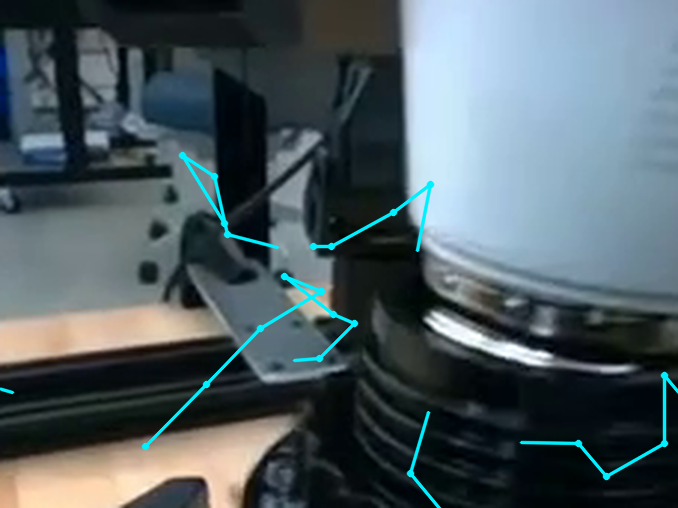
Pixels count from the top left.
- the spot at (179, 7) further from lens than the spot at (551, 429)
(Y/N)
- Y
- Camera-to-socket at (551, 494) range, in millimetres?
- 67mm
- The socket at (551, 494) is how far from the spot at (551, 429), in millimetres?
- 5mm
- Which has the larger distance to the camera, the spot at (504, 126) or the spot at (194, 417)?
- the spot at (194, 417)
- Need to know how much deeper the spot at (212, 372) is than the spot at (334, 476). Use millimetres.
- 475mm
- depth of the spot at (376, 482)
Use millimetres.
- 73mm
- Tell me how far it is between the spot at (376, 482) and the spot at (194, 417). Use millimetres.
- 449mm
